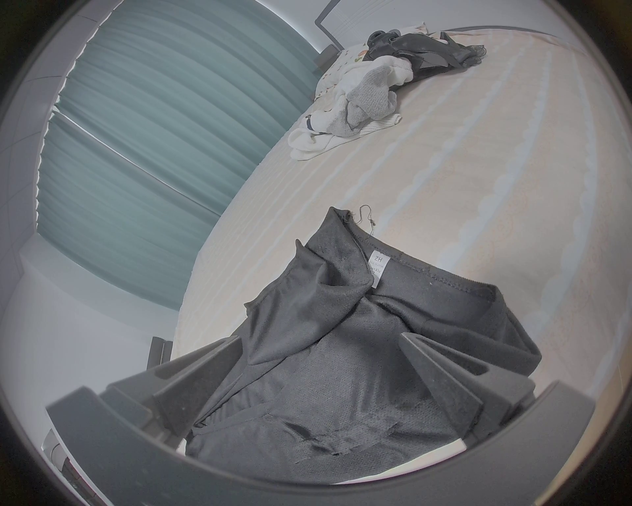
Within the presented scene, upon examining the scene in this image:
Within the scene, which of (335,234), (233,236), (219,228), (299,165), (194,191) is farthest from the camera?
(194,191)

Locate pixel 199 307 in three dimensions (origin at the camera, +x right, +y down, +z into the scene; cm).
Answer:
(-42.9, 19.7, 53.8)

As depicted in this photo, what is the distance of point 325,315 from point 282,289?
8.1 cm

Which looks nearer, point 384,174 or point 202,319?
point 384,174

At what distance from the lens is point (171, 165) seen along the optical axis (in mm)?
1062

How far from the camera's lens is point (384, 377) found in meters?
0.094

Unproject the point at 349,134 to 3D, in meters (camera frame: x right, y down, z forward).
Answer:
(0.063, -0.220, 0.274)

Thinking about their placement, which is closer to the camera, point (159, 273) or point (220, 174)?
point (220, 174)

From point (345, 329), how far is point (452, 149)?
0.702ft

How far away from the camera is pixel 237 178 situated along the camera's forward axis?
135.7cm

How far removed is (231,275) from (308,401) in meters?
0.366

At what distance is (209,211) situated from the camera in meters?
1.428

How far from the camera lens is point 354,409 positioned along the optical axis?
3.66 inches

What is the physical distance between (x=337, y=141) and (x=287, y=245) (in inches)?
9.53

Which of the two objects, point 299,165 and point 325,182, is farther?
point 299,165

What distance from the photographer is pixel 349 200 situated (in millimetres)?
217

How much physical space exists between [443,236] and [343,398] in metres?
0.148

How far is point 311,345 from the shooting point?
15.0 centimetres

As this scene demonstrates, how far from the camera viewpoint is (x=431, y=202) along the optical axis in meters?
0.136

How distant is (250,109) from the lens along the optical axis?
105.4 cm

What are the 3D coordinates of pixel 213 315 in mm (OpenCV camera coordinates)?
(-269, 162, 395)

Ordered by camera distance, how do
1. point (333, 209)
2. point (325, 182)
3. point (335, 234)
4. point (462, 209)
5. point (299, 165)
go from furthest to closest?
point (299, 165) → point (325, 182) → point (333, 209) → point (335, 234) → point (462, 209)

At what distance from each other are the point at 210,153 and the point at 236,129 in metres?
0.285
